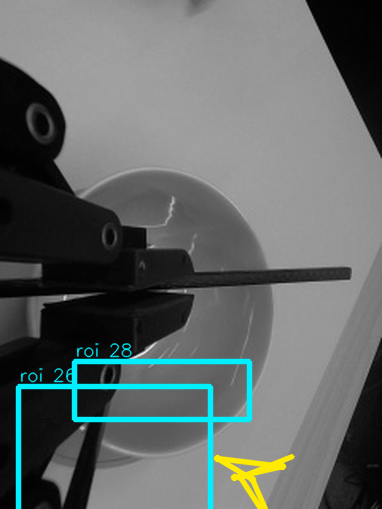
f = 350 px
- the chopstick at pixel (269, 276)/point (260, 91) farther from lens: point (260, 91)
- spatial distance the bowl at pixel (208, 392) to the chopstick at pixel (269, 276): 3 inches
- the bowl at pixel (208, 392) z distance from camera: 7 inches
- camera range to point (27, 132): 2 inches
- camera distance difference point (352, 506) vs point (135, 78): 49 inches
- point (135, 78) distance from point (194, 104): 2 inches
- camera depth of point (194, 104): 10 inches
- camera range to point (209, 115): 11 inches
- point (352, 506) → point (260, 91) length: 71 inches
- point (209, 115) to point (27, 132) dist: 9 inches
